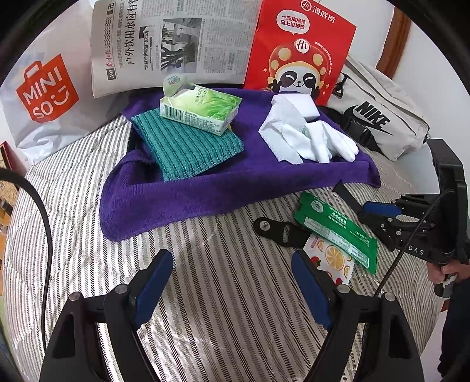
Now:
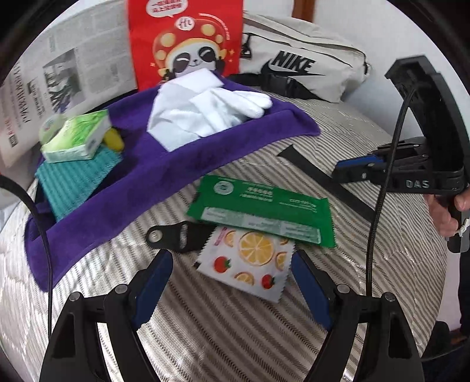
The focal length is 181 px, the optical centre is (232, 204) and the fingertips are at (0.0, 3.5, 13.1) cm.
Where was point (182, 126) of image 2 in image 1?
[288, 141]
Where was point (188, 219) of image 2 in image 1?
[291, 221]
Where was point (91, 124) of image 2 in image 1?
[230, 105]
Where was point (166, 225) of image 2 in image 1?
[273, 220]
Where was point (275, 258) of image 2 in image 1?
[344, 269]
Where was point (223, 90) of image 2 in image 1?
[329, 127]
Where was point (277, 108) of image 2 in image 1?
[360, 157]
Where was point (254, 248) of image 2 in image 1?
[333, 257]
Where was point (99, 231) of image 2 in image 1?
[212, 204]
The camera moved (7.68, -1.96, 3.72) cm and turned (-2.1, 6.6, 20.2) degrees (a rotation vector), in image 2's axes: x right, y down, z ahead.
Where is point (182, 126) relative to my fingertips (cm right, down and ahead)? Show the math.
In image 1: (288, 141)
Lens distortion: too large to triangulate
Depth by eye ≈ 19.5 cm
Right of the camera ≈ -5.9 cm
Down from the camera ≈ -9.3 cm
From the fingertips = (right, down, depth) − fingertips = (-5.9, -9.3, 19.5) − (0.0, 3.5, 13.1) = (-5.9, -12.8, 6.4) cm
Between the fingers? no
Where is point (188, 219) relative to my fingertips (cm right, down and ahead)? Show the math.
In image 1: (291, 221)
Lens distortion: small
Corrected for the turn = (291, 221) rotated by (2.1, -6.6, -20.2) degrees = (270, 197)
Parallax in x = 270 − 188 = 82 px
Pixels from centre = 270 − 232 = 38 px
Depth = (focal length × move right − pixels from centre × move ahead) / parallax = (181 × 7.68 − 38 × 3.72) / 82 = (1390.08 − 141.36) / 82 = 1248.72 / 82 = 15.2 cm
Right of the camera = (x − centre x) × depth / focal length = (188 − 232) × 15.2 / 181 = -3.7 cm
Down from the camera = (y − centre y) × depth / focal length = (219 − 204) × 15.2 / 181 = 1.3 cm
From the fingertips = (right, down, depth) − fingertips = (-3.7, 1.3, 15.2) − (0.0, 3.5, 13.1) = (-3.7, -2.2, 2.1) cm
Between the fingers? no
